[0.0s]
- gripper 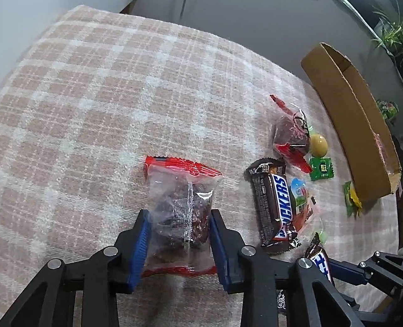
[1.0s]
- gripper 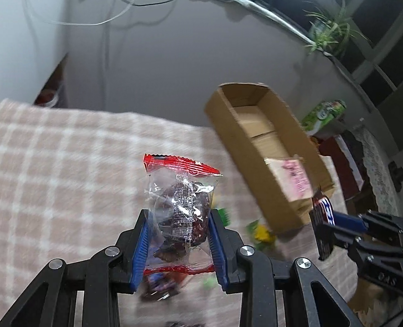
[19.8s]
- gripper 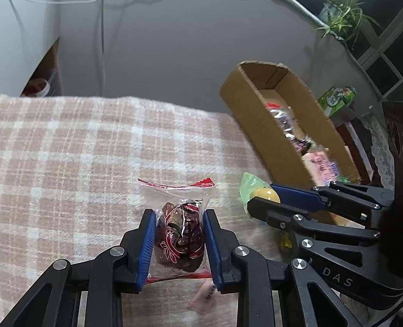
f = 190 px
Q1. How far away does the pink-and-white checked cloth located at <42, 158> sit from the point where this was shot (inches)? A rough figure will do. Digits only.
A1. 6

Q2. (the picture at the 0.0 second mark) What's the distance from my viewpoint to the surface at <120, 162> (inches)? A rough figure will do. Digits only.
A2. 5

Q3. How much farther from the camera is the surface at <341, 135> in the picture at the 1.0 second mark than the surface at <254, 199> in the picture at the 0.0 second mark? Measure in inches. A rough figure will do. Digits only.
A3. 27

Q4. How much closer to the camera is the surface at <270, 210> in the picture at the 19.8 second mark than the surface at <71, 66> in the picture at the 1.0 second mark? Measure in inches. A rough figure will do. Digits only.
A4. 14

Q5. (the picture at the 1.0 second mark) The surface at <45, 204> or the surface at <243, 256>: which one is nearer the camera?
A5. surface at <243, 256>

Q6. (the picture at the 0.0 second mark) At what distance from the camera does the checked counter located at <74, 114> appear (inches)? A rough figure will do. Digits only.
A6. 5

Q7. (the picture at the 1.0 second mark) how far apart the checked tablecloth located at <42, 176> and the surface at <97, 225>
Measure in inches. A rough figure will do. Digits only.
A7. 4

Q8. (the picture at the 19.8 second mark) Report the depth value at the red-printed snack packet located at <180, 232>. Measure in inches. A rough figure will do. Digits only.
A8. 4

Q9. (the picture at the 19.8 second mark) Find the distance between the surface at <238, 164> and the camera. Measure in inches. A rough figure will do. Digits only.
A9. 9

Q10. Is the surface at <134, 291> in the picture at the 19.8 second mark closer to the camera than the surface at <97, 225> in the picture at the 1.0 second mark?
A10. yep

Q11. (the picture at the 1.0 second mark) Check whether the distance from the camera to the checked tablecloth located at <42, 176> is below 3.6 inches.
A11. nope

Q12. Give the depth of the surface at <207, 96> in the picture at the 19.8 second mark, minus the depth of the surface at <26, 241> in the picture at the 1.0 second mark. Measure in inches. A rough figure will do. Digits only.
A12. 24

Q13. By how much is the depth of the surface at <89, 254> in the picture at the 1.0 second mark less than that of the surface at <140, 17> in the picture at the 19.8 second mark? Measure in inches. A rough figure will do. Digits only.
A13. 9

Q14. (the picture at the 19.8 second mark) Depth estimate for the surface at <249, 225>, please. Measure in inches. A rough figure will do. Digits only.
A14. 8

